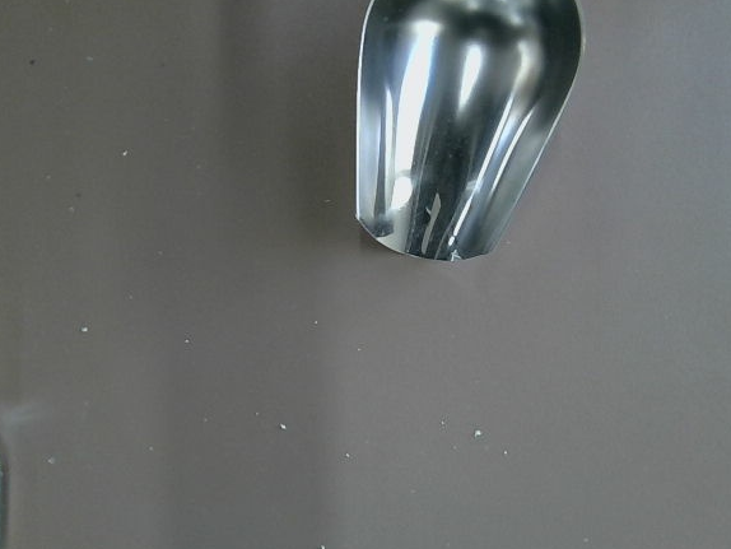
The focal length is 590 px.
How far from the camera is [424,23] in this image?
26.7 centimetres

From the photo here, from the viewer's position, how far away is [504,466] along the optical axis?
0.308 m

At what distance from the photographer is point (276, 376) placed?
1.028 ft

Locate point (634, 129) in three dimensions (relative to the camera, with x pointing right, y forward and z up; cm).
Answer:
(13.6, 29.2, 7.3)

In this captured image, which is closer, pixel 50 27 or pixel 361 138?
pixel 361 138

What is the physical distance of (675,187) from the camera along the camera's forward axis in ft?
0.961

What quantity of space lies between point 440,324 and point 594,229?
0.092 metres

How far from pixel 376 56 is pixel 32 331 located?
0.231 m

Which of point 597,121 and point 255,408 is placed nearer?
point 597,121

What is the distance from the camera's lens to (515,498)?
1.014 feet

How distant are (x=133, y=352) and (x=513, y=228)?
0.692ft

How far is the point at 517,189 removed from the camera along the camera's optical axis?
10.97 inches

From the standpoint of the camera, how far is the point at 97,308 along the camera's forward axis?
0.317 m

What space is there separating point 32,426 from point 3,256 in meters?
0.093

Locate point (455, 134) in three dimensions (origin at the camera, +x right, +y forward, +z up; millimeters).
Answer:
(43, 278, 67)

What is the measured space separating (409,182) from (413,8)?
78 mm

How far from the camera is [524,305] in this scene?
0.302 meters

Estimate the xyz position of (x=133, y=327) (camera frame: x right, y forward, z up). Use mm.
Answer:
(-123, 317, -28)

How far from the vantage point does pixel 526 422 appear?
30.6 cm

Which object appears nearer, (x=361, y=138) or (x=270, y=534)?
(x=361, y=138)

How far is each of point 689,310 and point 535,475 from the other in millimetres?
116
